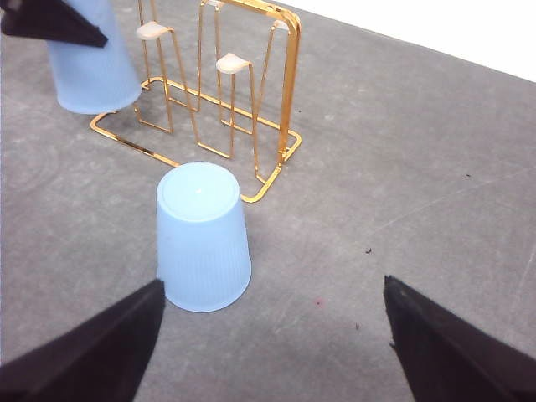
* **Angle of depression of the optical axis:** 50 degrees
